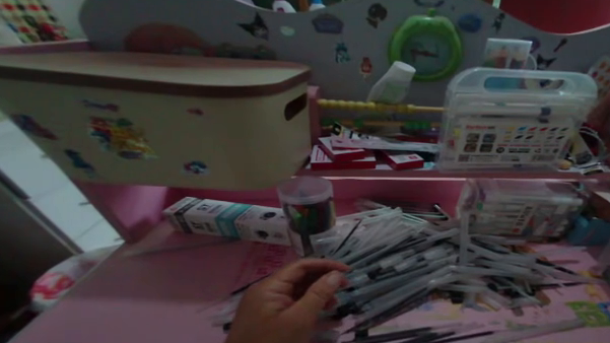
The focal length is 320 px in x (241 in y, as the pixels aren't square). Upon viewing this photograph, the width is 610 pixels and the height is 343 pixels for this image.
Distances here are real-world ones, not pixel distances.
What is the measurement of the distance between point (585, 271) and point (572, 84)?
0.331 m

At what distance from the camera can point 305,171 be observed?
0.406 meters

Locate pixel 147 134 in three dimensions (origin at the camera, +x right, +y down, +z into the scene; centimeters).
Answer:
(-12.0, -3.8, 32.6)

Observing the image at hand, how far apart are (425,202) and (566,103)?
313 millimetres

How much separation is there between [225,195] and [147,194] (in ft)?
0.321

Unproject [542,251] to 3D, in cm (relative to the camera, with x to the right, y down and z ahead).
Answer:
(34.1, 15.7, 37.4)

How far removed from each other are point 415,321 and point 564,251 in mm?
269

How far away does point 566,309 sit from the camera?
28.2 cm

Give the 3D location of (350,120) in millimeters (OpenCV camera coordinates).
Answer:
(63, -93, 444)

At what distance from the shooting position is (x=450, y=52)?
37.6cm

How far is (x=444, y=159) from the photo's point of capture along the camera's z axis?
35.3 cm

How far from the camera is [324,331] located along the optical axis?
12.77 inches

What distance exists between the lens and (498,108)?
0.307 metres

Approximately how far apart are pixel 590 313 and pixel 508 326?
0.111m

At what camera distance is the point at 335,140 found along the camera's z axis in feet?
1.355

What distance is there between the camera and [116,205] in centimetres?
51.6

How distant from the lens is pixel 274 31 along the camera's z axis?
1.403ft

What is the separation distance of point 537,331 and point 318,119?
43.2 centimetres
